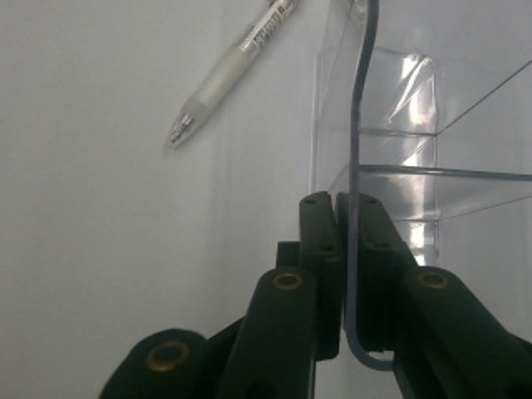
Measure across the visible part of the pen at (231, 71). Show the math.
True size: about 1.3 cm
Edges: (218, 61), (239, 78)
Size in pixels = sqrt((239 - 218)^2 + (78 - 61)^2) = 27 px
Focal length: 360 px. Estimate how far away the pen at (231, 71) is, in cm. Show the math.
Distance = focal length * true size / size in pixels = 360 * 1.3 / 27 = 17.3 cm
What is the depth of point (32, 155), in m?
0.16
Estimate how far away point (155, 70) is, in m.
0.17
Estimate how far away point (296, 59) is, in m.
0.18
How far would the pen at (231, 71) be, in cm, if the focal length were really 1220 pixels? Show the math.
Distance = focal length * true size / size in pixels = 1220 * 1.3 / 27 = 58.7 cm
